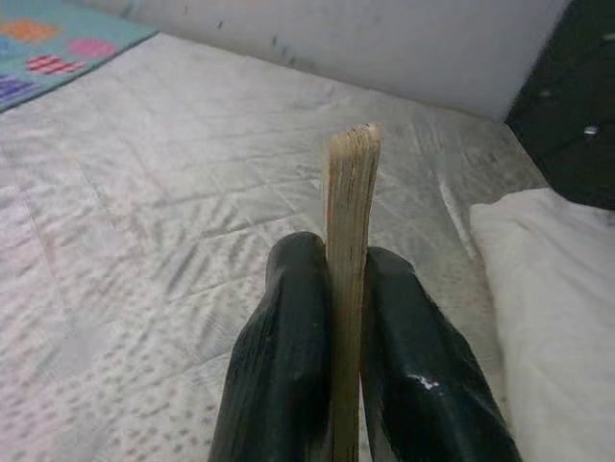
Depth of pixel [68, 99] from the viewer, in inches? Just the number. 33.0
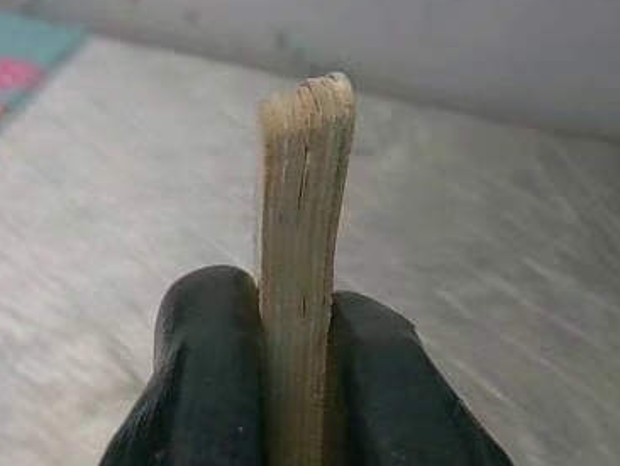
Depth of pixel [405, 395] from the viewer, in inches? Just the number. 2.9
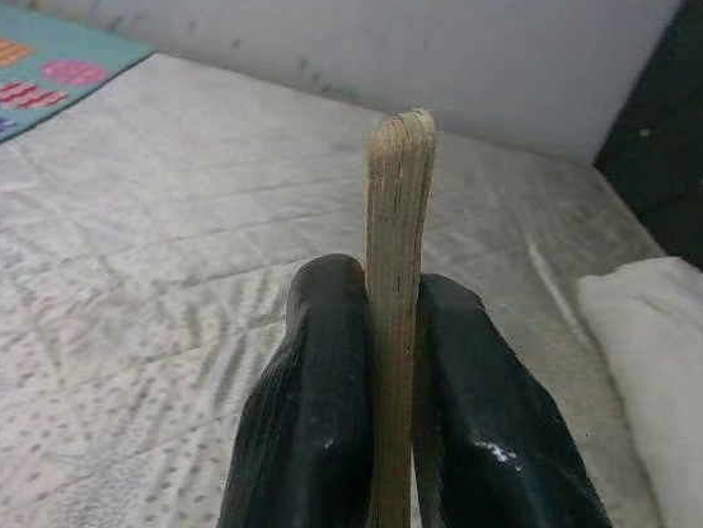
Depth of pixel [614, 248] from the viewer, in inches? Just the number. 40.3
